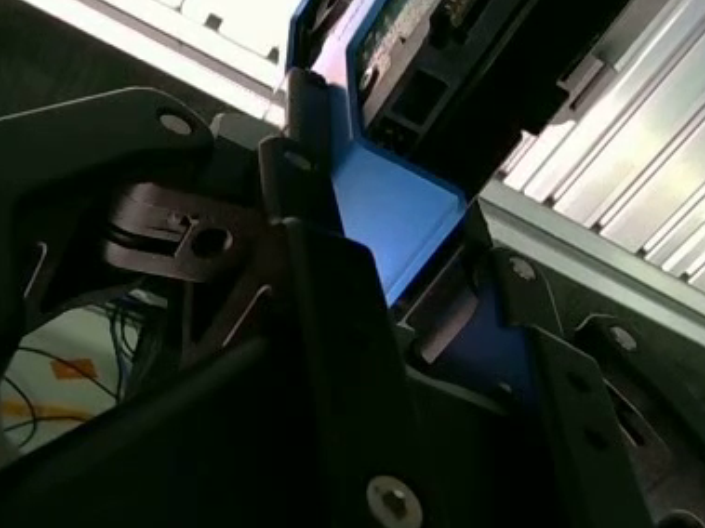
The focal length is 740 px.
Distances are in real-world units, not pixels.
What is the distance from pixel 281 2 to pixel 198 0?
4.6cm

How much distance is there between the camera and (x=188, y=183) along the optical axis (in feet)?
0.350

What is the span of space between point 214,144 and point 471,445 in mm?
58

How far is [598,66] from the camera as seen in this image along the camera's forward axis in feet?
1.282

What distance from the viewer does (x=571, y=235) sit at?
0.493 metres

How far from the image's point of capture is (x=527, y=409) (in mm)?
97

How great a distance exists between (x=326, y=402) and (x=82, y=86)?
1.316 m

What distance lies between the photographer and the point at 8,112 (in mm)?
1283

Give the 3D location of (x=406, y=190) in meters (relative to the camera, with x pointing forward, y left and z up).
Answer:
(0.130, -0.009, 0.013)

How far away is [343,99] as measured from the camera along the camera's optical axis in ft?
0.463

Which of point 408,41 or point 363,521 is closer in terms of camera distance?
point 363,521

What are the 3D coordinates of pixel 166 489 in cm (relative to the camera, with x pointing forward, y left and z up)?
(6.6, 1.6, -2.0)

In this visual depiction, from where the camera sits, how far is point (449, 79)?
12.4 centimetres

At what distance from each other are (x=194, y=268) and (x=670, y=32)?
385 mm

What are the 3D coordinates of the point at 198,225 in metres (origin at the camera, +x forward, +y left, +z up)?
(0.108, 0.023, 0.006)

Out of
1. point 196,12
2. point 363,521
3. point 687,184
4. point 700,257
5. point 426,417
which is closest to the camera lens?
point 363,521

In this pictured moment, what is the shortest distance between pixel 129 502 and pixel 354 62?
11.2cm

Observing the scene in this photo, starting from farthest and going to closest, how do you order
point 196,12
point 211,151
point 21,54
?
point 21,54 → point 196,12 → point 211,151

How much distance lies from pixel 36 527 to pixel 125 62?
128.4 cm

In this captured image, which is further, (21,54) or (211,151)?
(21,54)

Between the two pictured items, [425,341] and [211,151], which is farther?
[425,341]

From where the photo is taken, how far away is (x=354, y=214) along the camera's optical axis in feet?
0.436

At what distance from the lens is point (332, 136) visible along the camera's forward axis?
13.6 centimetres
